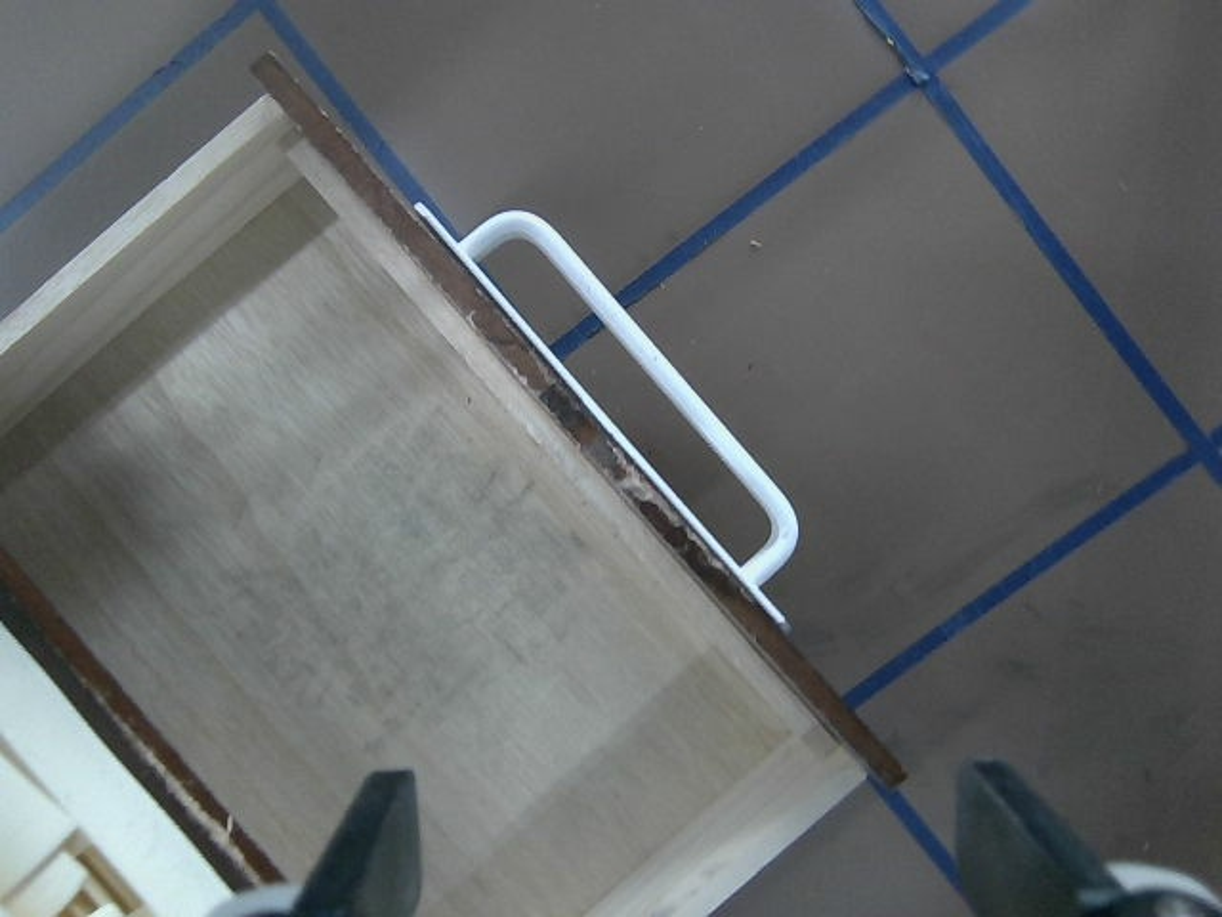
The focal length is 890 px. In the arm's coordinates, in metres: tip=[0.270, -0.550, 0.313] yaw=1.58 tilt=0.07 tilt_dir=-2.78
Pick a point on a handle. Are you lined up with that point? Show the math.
Handle: pixel (516, 224)
Going straight down, the gripper lands at: (662, 587)
Offset right in the image ≈ -0.049 m
Offset up in the image ≈ 0.137 m
Image right, in the arm's axes = (cos(yaw), sin(yaw)) = (cos(1.58), sin(1.58)) = (-0.009, 1.000)
Image up, in the arm's axes = (-sin(yaw), cos(yaw)) = (-1.000, -0.009)
Move = offset right · image right + offset up · image up = -0.049 · (-0.009, 1.000) + 0.137 · (-1.000, -0.009) = (-0.137, -0.050) m
Target = tip + move = (0.270, -0.550) + (-0.137, -0.050) = (0.133, -0.600) m
Distance to move = √((-0.137)² + (-0.050)²) = 0.146 m
Lined up (within 0.02 m)? 0.146 ≥ 0.02, so no
